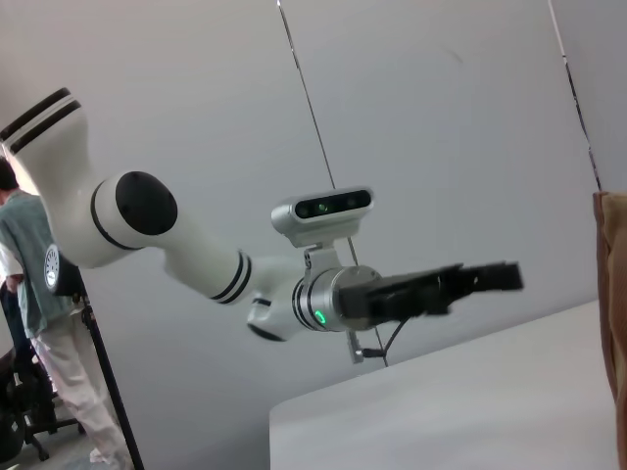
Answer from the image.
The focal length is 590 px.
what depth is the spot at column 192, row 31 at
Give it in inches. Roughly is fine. Close to 34 in.
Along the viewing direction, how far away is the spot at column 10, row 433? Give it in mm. Maybe 3513 mm.
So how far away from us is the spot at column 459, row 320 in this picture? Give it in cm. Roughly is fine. Estimated at 92 cm.
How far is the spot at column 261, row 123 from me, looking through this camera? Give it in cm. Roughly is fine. Approximately 88 cm.
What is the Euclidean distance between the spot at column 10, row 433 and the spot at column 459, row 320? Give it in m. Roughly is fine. Looks like 3.45 m.
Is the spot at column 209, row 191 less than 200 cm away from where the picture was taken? Yes.
